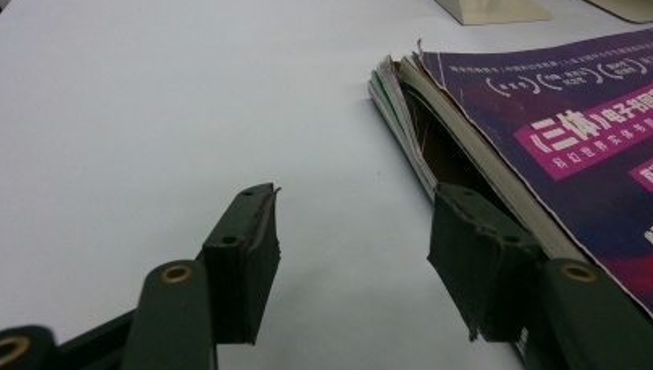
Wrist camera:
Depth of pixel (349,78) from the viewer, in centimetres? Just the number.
20.6
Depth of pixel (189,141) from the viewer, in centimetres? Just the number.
16.6
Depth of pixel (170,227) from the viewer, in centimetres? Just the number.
13.5
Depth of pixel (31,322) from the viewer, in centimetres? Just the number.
11.0
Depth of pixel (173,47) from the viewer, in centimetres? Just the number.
21.9
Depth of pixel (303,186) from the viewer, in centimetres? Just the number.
15.1
